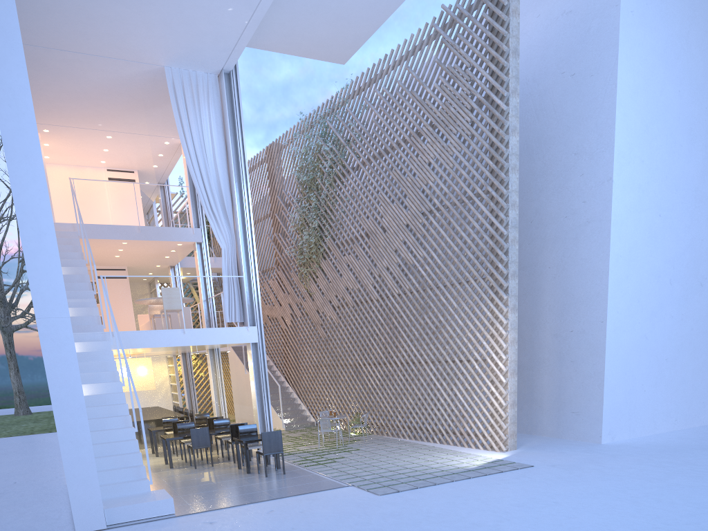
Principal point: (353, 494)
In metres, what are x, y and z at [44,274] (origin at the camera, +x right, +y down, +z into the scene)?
(-1.87, -1.33, 3.44)

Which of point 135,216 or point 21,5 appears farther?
point 135,216

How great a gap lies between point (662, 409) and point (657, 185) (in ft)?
7.29

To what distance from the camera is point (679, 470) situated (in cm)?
452

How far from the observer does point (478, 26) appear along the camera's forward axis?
16.5 feet

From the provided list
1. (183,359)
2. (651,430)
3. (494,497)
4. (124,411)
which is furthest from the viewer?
(183,359)

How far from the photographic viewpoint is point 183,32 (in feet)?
15.5

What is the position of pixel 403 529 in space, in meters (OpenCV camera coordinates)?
(0.30, 0.21, 3.48)

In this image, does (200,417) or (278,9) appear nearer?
(278,9)

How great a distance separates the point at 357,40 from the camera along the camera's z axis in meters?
5.44

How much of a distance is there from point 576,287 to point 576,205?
777 millimetres

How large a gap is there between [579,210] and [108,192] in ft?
20.4

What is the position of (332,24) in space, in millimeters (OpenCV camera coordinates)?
(-197, -4254, 5152)

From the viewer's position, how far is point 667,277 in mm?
5851

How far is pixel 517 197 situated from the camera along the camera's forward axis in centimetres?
527

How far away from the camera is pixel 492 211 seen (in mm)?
5388

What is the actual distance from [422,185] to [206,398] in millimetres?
7860

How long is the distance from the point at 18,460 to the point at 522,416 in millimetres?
6361

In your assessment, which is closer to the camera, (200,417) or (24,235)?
(24,235)

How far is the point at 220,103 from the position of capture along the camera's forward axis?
552 cm

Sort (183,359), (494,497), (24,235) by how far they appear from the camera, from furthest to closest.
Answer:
(183,359), (494,497), (24,235)

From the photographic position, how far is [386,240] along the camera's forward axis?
662 cm

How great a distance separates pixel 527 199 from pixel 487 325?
5.79ft
